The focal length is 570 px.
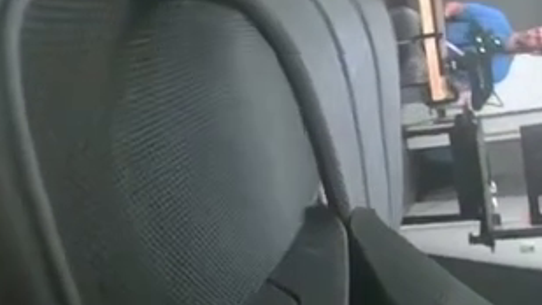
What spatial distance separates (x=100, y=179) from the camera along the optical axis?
0.297 feet

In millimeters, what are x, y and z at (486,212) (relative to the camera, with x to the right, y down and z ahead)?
(1064, 298, 2815)

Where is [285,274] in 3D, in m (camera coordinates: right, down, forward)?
(0.002, 0.016, 0.076)

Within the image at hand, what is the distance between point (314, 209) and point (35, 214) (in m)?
0.047

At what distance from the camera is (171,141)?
10.1cm

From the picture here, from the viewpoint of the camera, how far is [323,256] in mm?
83

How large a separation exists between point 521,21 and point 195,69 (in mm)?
3636

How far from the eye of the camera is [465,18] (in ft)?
10.325

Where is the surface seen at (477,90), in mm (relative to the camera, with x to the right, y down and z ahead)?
(1162, -349, 3199)

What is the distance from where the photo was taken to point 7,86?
0.081m

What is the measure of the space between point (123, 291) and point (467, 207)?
3062mm

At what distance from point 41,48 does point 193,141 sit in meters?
0.030

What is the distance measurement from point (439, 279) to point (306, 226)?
0.026 meters

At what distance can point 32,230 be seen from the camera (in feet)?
0.264

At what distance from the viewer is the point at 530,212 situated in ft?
9.101

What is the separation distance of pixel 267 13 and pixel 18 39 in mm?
43

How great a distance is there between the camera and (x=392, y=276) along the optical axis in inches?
3.00

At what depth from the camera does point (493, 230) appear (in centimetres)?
273.7
